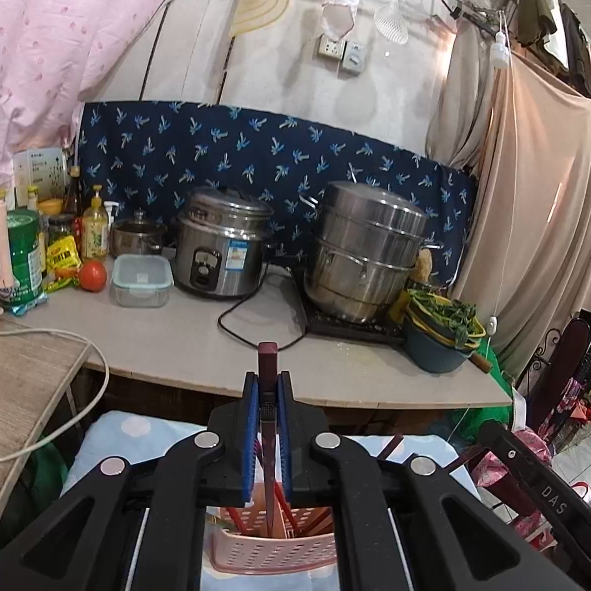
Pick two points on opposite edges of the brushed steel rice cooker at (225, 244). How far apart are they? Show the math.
Real size ≈ 22.5 cm
Edge pixels: (177, 239), (265, 249)
Size in the image = √((265 − 177)² + (249 − 239)²) = 89 px
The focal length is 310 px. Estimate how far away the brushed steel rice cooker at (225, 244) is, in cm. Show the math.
Distance = focal length × real size / size in the image = 310 × 22.5 / 89 = 78.4 cm
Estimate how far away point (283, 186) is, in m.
0.937
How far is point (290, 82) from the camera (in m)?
0.874
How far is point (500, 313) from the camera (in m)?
1.043
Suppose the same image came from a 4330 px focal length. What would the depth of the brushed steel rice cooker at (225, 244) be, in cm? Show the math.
Distance = focal length × real size / size in the image = 4330 × 22.5 / 89 = 1094.7 cm
